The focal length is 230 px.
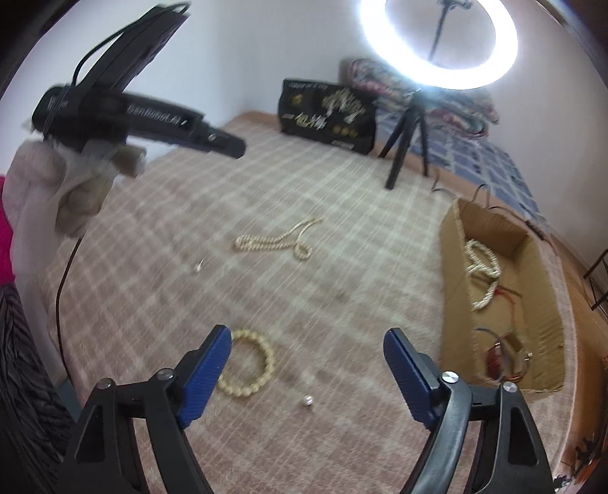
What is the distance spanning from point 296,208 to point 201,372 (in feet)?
0.92

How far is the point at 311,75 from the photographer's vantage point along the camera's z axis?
0.74 metres

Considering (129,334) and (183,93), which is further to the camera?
(183,93)

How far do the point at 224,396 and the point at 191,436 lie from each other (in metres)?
0.05

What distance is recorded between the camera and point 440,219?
1.114 ft

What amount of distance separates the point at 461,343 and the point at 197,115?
26.3 centimetres

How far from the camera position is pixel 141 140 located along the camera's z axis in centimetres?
37.8

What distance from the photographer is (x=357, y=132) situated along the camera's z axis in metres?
0.44

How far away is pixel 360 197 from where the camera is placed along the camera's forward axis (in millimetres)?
355

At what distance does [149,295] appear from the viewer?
0.741ft

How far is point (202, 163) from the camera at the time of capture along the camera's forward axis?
40.5cm

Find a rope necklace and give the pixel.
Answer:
(483, 269)

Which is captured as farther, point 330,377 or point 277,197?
point 277,197

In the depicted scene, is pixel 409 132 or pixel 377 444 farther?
pixel 409 132

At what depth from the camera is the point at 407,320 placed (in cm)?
22.3

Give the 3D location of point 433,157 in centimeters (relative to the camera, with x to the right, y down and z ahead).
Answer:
(37.8, -31.5, 56.6)

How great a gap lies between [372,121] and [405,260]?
12.73 inches

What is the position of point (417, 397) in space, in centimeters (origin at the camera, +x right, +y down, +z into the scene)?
(4.1, 4.9, 6.9)

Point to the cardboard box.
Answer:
(547, 326)

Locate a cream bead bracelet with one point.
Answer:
[248, 364]
